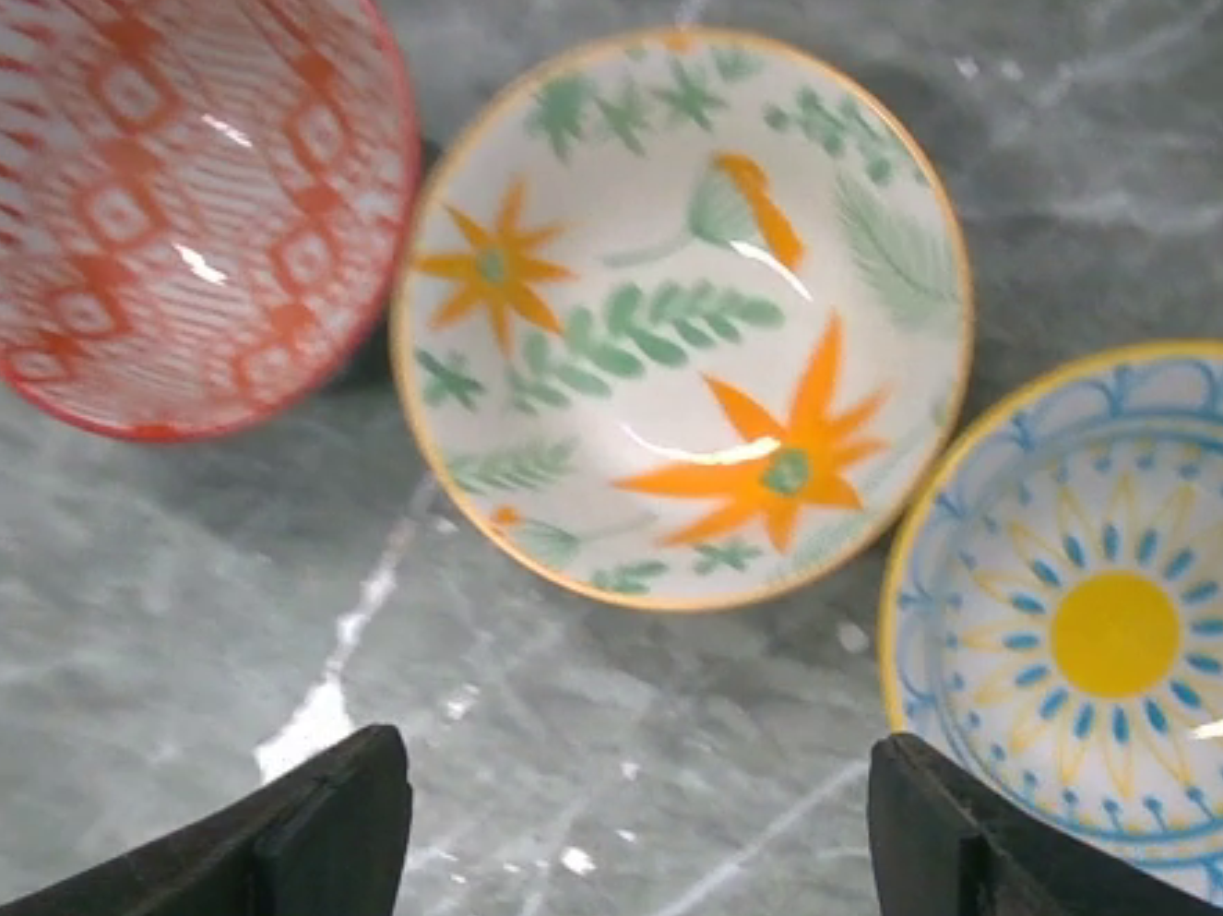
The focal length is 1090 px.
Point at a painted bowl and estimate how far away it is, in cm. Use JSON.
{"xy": [687, 291], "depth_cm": 27.1}
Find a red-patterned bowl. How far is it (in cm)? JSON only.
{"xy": [164, 153], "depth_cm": 27.8}
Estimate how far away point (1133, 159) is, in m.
0.27
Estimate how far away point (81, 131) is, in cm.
26.9
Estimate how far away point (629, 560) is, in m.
0.24
